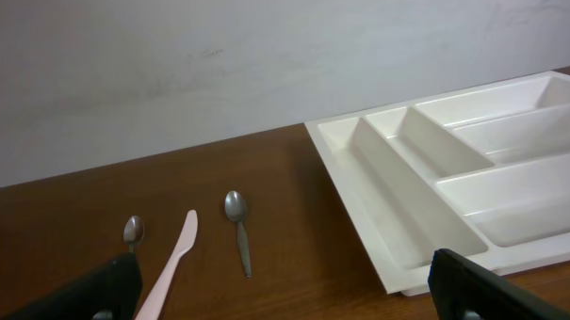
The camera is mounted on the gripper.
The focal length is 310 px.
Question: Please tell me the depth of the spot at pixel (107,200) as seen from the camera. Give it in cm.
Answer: 49.0 cm

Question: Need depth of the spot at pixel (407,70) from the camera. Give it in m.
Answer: 0.621 m

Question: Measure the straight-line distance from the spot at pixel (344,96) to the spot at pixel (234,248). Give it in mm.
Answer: 403 mm

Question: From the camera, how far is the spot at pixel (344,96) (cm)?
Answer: 62.7 cm

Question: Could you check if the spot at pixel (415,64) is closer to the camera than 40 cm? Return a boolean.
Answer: false

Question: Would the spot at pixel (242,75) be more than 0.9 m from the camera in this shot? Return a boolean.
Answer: false

